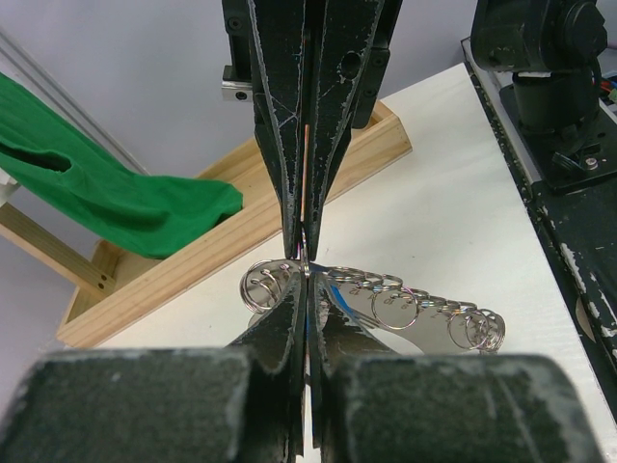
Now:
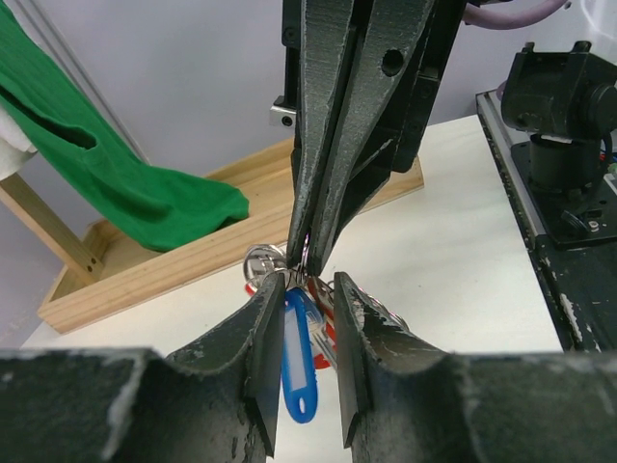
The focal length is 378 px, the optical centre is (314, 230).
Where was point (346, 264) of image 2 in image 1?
[341, 244]
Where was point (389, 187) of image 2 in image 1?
[373, 158]
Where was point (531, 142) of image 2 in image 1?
[514, 82]
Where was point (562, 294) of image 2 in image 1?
[562, 244]
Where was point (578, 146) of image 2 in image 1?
[564, 77]
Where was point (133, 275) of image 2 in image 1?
[137, 287]
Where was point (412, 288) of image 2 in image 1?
[406, 260]
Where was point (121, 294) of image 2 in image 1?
[130, 307]
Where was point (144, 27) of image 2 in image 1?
[110, 37]
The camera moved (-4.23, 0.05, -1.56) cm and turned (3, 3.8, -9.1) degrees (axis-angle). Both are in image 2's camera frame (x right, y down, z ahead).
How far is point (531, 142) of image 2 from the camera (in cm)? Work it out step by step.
Match in image 1: (514, 82)
Lens distortion: small
Corrected for the turn = (514, 82) rotated by (-3, -3.8, 9.1) degrees = (498, 138)
Parallax in x = 498 − 531 = -33 px
Pixels from centre = 498 − 314 = 184 px
Depth = (focal length × move right − pixels from centre × move ahead) / parallax = (378 × (-4.23) − 184 × (-1.56)) / (-33) = (-1598.94 − (-287.04)) / (-33) = -1311.9 / (-33) = 39.8 cm
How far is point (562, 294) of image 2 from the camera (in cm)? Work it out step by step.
Match in image 1: (562, 244)
Lens distortion: small
Corrected for the turn = (562, 244) rotated by (-3, -3.8, 9.1) degrees = (522, 299)
Parallax in x = 522 − 562 = -40 px
Pixels from centre = 522 − 314 = 208 px
Depth = (focal length × move right − pixels from centre × move ahead) / parallax = (378 × (-4.23) − 208 × (-1.56)) / (-40) = (-1598.94 − (-324.48)) / (-40) = -1274.46 / (-40) = 31.9 cm
